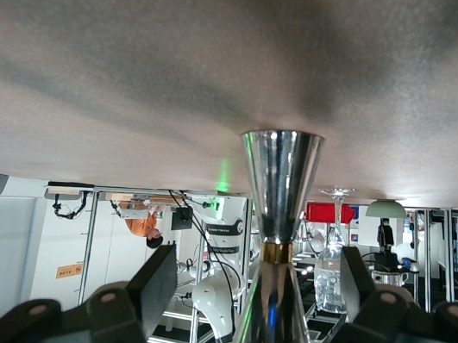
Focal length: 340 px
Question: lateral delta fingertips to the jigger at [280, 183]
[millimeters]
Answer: right: 11 mm

